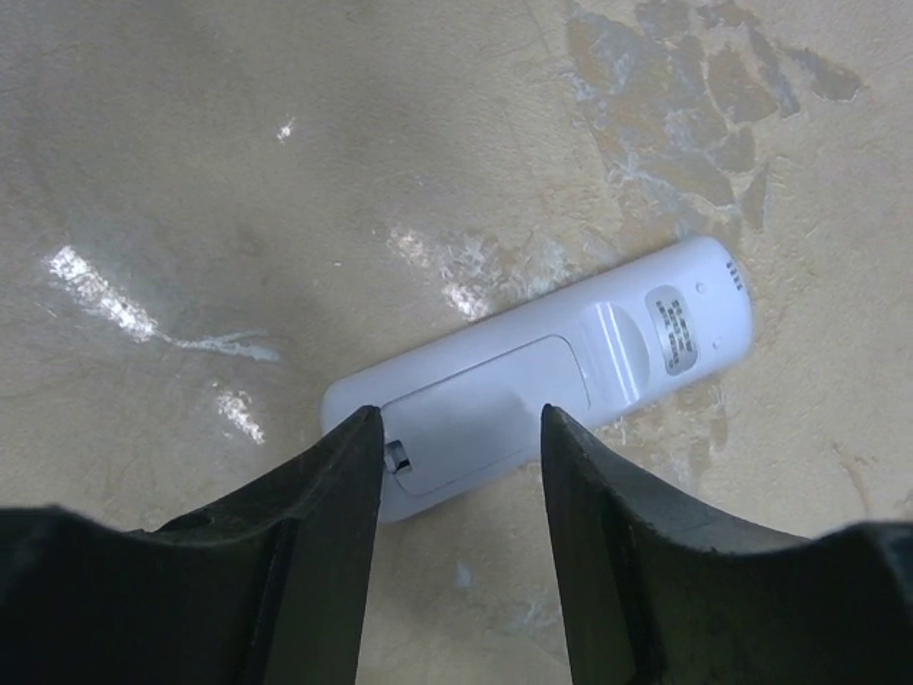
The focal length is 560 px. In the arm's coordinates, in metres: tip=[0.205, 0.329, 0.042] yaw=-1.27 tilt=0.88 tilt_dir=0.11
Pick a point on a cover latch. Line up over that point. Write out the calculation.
Cover latch: pixel (397, 457)
Going straight down, the gripper lands at: (456, 414)
Error right in the picture ~ -0.016 m
Error up in the picture ~ -0.012 m
Picture right, in the arm's axes = (cos(yaw), sin(yaw)) = (cos(-1.27), sin(-1.27)) = (0.296, -0.955)
Picture up, in the arm's axes = (-sin(yaw), cos(yaw)) = (0.955, 0.296)
Move = error right * picture right + error up * picture up = -0.016 * (0.296, -0.955) + (-0.012) * (0.955, 0.296) = (-0.016, 0.012) m
New position = tip + move = (0.205, 0.329) + (-0.016, 0.012) = (0.189, 0.341) m
Length of the move = sqrt((-0.016)**2 + 0.012**2) = 0.02000 m
Already lined up (within 0.02 m)? 0.02000 >= 0.02, so no
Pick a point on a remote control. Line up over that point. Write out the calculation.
Remote control: pixel (542, 378)
Going straight down, the gripper lands at: (456, 414)
Error right in the picture ~ 0.026 m
Error up in the picture ~ 0.009 m
Picture right, in the arm's axes = (cos(yaw), sin(yaw)) = (cos(-1.27), sin(-1.27)) = (0.296, -0.955)
Picture up, in the arm's axes = (-sin(yaw), cos(yaw)) = (0.955, 0.296)
Move = error right * picture right + error up * picture up = 0.026 * (0.296, -0.955) + 0.009 * (0.955, 0.296) = (0.016, -0.022) m
New position = tip + move = (0.205, 0.329) + (0.016, -0.022) = (0.221, 0.307) m
Length of the move = sqrt(0.016**2 + (-0.022)**2) = 0.027 m
Already lined up (within 0.02 m)? 0.027 >= 0.02, so no
